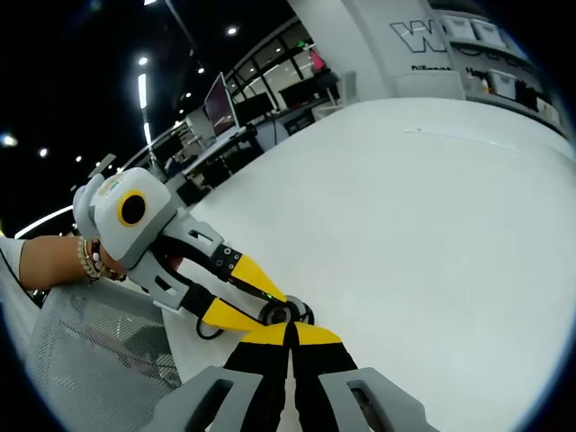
Of the point at <161, 101> and the point at <395, 284>, which one is farther from the camera?
point at <161, 101>

Of the point at <155, 141> and the wheel located at <276, 311>, which one is farther from the camera?
point at <155, 141>

Of the point at <433, 323> and the point at <413, 290>, which one is farther from the camera?
point at <413, 290>

Of the point at <238, 97> and the point at <411, 185>, which one is farther from the camera?
point at <238, 97>

